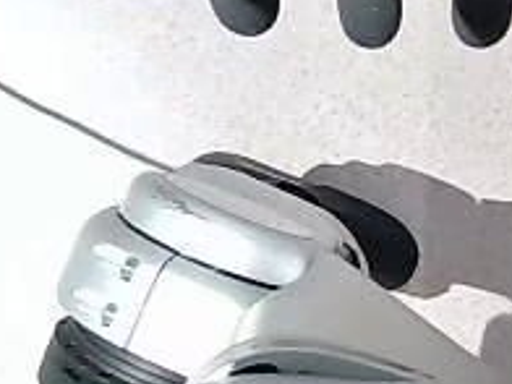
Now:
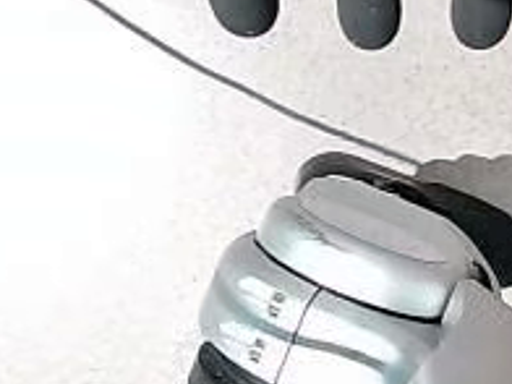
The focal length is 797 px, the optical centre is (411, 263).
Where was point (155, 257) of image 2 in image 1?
[28, 264]
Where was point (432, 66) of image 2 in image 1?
[317, 74]
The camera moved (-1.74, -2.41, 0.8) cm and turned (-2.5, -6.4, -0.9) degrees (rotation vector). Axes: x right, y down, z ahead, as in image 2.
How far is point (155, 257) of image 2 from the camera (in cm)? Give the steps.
Match in image 1: (28, 264)
Lens distortion: small
With the camera's turn undone = (28, 264) rotated by (2.5, 6.4, 0.9) degrees = (132, 225)
Parallax in y = 225 − 257 = -32 px
Pixels from centre = 225 − 263 = -38 px
Depth = (focal length × move down − pixels from centre × move ahead) / parallax = (797 × (-2.41) − (-38) × 0.8) / (-32) = (-1920.77 − (-30.4)) / (-32) = -1890.37 / (-32) = 59.1 cm
